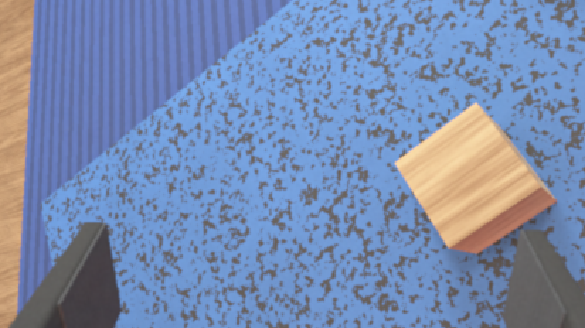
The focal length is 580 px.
**Question:** Relative to my gripper, is the cube on the left or the right?
**Answer:** right

**Question:** How far are the fingers' ends from point (452, 181), in m?
**Answer:** 0.123 meters

**Question:** distance left right from fingers to point (82, 127), in m?
**Answer:** left 0.175 meters

**Question:** After a 0.5 meters push forward along its pointing axis, is the end effector still shy of point (82, 127)?
**Answer:** no

**Question:** In the approach direction, what's the distance between the fingertips and the cube, in m?
**Answer:** 0.099 meters

